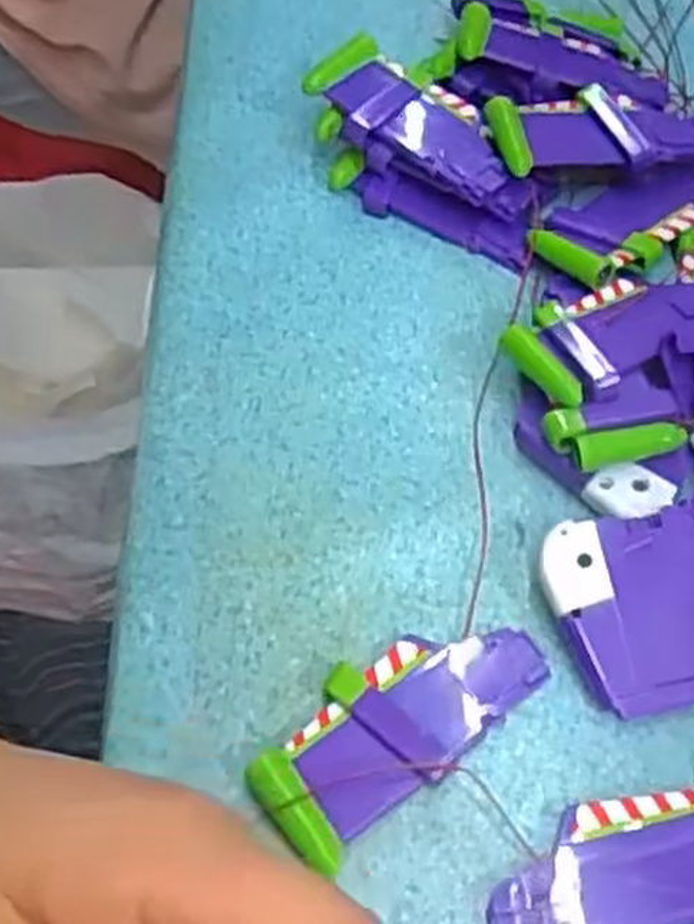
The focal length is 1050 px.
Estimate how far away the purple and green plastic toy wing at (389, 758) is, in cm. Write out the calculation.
Opposite edges: (287, 845), (524, 632)
Actual span ≈ 9.4 cm
Apparent span = √((524 - 287)² + (845 - 632)²) = 319 px
Distance from the camera = focal length · actual span / apparent span = 1050 · 9.4 / 319 = 30.9 cm
